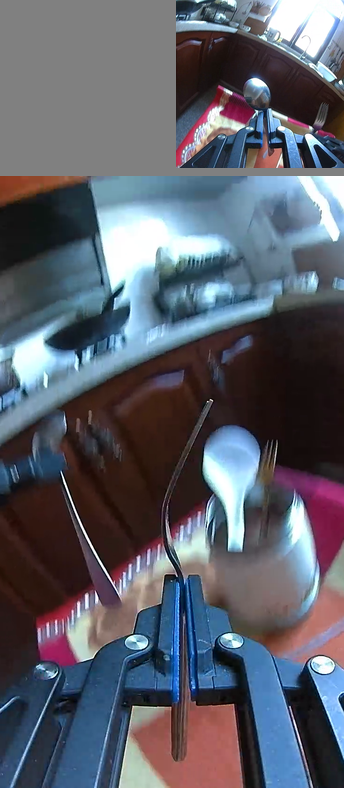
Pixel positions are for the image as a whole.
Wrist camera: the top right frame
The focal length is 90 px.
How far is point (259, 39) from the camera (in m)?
0.843
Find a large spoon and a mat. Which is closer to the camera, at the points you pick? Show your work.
Large spoon: pixel (257, 93), depth ≈ 10.9 cm
Mat: pixel (214, 125), depth ≈ 28.7 cm
Compare the depths: 10.9 < 28.7
Answer: large spoon
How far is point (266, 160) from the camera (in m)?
0.263
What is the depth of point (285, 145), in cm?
6.1
